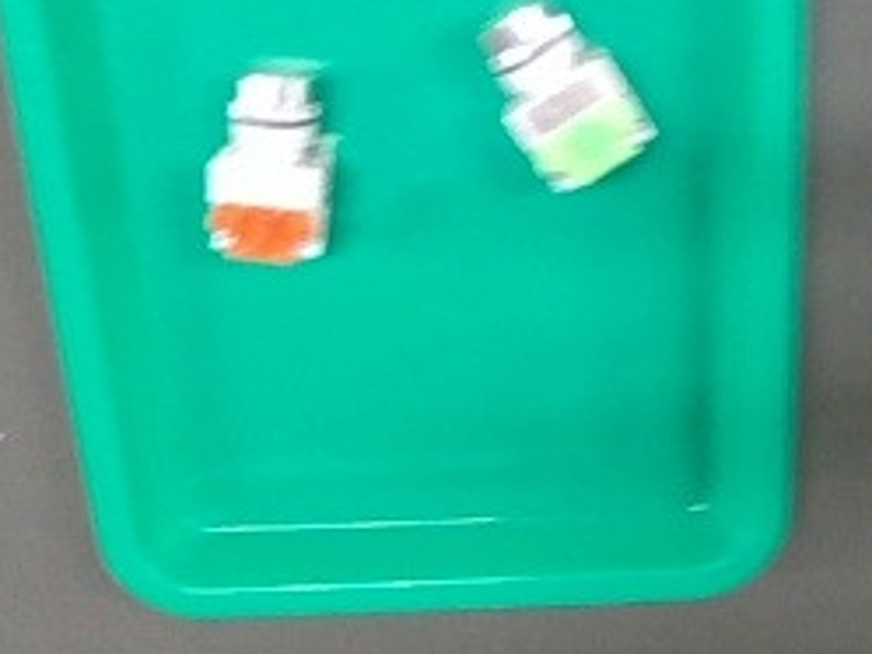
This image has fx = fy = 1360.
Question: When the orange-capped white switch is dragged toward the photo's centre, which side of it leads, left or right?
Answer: right

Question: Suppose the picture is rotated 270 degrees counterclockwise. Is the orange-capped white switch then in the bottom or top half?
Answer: top

